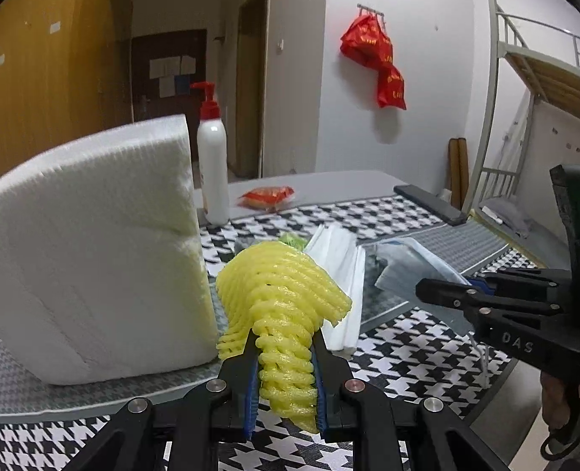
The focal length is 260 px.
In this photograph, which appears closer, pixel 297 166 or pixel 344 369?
pixel 344 369

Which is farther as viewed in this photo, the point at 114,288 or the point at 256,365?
the point at 114,288

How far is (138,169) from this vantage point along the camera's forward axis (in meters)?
0.095

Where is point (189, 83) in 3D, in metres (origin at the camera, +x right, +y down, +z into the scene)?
(-1.359, -2.159, 2.992)

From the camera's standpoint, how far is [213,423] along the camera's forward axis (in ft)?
0.192

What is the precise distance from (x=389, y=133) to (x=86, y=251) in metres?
1.782

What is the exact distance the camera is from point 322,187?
519 mm

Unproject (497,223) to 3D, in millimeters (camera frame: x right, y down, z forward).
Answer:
(1187, -116, 1145)

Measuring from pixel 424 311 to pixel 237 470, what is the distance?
0.729 feet

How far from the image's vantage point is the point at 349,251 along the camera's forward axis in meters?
0.245

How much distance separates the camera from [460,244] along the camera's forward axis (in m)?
0.363

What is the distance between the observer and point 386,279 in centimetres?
20.3

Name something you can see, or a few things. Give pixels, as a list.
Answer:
- yellow foam fruit net (282, 295)

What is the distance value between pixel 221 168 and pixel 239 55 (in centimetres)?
262.9

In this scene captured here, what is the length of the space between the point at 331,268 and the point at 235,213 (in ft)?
0.721

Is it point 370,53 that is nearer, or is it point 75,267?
point 75,267

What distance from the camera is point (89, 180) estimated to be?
85 mm

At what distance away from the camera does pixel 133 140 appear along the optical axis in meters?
0.093
